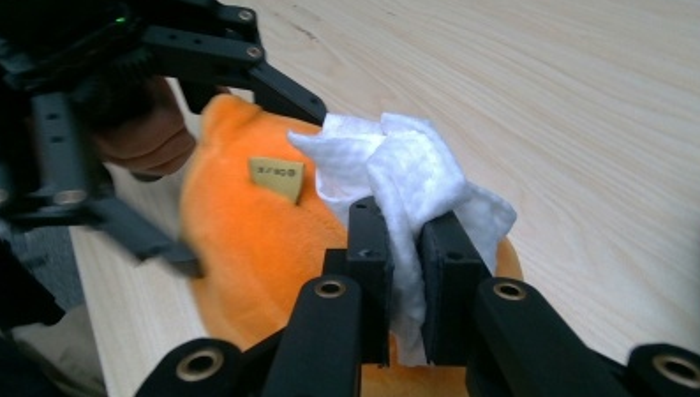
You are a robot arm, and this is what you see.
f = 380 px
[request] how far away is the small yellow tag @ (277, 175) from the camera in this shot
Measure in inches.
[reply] Roughly 4.6 inches
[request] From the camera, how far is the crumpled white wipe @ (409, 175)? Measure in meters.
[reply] Roughly 0.094 meters
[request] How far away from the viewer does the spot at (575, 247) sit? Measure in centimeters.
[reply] Roughly 20.3 centimeters
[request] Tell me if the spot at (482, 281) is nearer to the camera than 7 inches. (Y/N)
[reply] Y
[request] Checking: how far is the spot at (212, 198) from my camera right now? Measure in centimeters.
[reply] Roughly 12.3 centimeters
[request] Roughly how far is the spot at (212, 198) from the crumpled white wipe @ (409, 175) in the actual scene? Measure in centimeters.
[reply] Roughly 6.6 centimeters
